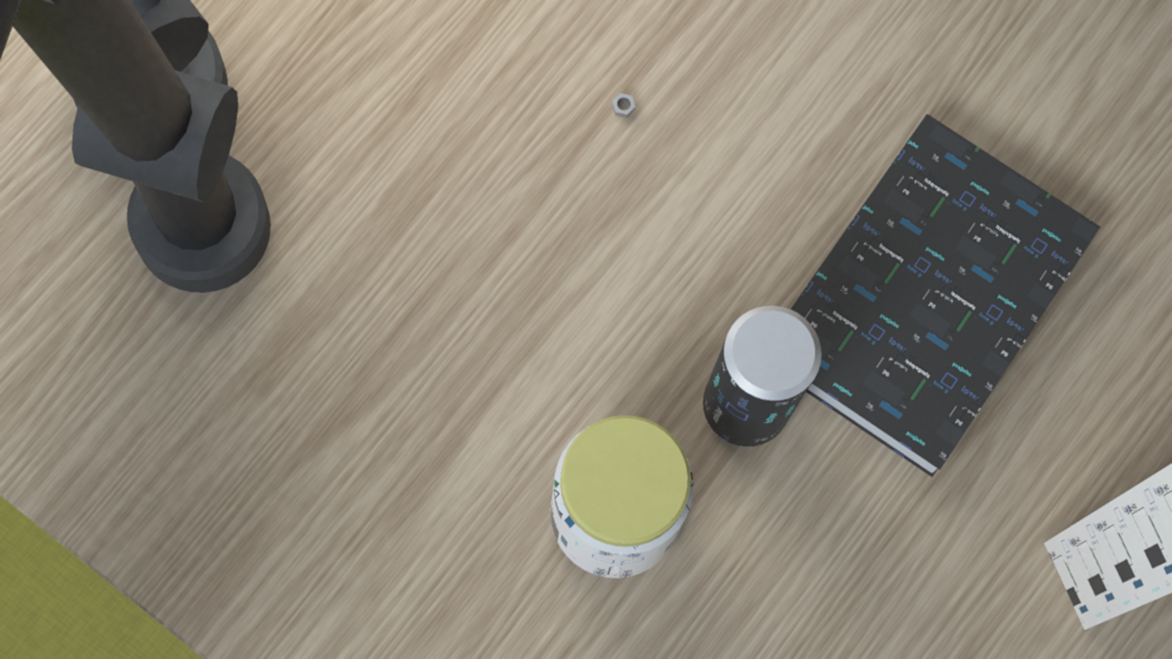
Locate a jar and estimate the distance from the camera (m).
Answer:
(620, 496), 1.117 m

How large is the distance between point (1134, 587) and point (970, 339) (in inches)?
7.73

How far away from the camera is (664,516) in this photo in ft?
3.660

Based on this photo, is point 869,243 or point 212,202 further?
point 869,243

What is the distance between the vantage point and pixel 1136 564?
3.608ft

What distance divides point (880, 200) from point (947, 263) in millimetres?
56

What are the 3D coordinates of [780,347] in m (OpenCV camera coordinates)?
(0.106, 0.010, 1.125)

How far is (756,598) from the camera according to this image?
122.4 cm

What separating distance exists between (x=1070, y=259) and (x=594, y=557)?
35.0cm

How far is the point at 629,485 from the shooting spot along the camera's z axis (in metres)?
1.119

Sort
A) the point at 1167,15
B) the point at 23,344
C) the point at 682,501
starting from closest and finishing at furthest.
the point at 682,501, the point at 23,344, the point at 1167,15

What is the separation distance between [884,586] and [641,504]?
19.3 centimetres

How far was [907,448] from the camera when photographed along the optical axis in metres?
1.235

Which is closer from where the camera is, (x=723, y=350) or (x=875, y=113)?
(x=723, y=350)

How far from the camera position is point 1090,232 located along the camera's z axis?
1265 mm

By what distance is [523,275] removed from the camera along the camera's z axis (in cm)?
126.9

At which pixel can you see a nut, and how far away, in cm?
(623, 99), 129.7 cm

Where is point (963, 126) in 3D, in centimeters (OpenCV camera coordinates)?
(23.8, -12.8, 130.5)

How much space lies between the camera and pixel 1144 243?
1290mm
